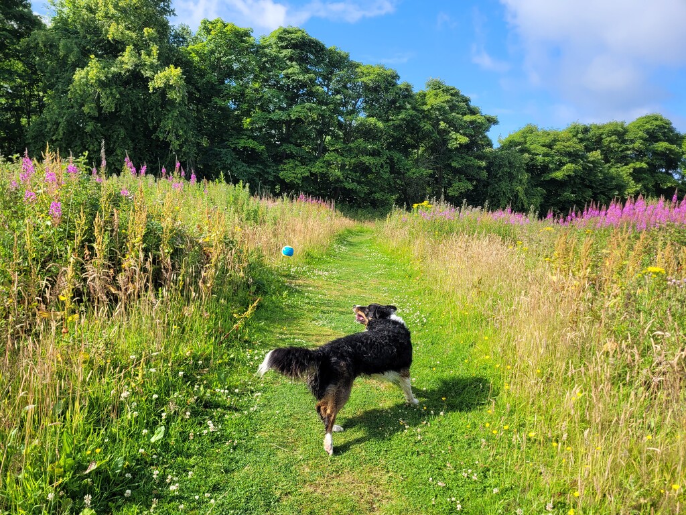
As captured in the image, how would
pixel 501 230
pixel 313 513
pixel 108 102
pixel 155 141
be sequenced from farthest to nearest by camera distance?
pixel 155 141 → pixel 108 102 → pixel 501 230 → pixel 313 513

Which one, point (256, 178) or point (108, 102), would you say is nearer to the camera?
point (108, 102)

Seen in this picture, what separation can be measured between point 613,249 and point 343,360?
138 inches

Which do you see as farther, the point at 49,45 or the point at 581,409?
the point at 49,45

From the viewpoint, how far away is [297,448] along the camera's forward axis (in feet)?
9.84

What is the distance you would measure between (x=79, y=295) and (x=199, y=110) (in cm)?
2870

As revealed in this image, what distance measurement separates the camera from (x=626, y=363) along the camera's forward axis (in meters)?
2.99

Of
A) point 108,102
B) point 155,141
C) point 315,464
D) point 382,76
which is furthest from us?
point 382,76

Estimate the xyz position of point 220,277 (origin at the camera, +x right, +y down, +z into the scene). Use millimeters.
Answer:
(-1942, 314, 5594)

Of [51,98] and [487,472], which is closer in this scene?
[487,472]

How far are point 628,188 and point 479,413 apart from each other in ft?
167

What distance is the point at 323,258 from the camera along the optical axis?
10867 mm

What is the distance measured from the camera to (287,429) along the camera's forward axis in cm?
323

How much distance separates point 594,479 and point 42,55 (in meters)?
31.5

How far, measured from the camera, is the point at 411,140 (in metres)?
34.3

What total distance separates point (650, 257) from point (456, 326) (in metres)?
2.79

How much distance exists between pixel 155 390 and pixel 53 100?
25.3 m

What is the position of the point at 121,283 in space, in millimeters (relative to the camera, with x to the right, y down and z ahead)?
(-2282, 273, 3629)

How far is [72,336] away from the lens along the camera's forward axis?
2986 mm

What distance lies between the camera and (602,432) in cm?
254

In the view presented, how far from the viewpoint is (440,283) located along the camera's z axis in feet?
23.5

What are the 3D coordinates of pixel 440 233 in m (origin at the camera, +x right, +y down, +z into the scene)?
(3.06, -0.77, 11.05)

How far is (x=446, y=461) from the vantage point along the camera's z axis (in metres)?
2.90
